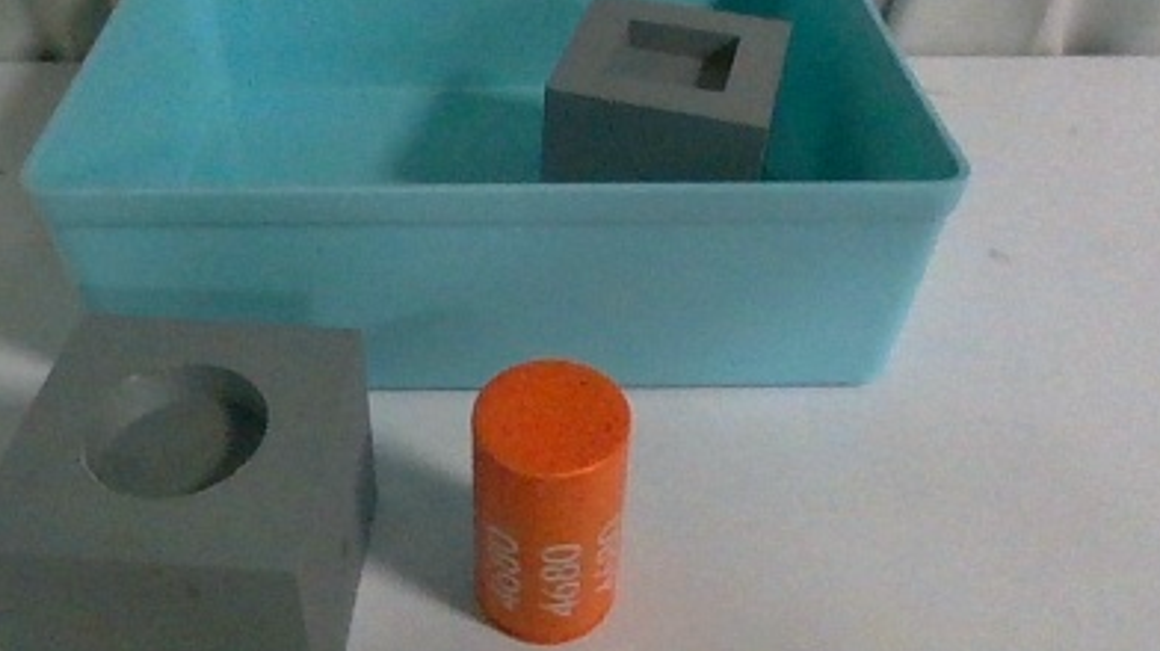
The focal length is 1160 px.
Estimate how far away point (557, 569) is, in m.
0.34
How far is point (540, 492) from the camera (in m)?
0.32
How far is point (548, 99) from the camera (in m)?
0.47
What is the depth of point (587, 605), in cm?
35.1
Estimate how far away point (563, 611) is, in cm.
35.2
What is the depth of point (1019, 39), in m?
0.65
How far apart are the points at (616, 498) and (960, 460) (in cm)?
17.7
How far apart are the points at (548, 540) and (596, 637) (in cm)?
4.6
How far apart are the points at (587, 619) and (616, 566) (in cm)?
1.9
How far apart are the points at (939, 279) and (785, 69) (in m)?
0.12
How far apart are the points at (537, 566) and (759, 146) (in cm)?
21.4
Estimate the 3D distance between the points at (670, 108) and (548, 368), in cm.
18.0
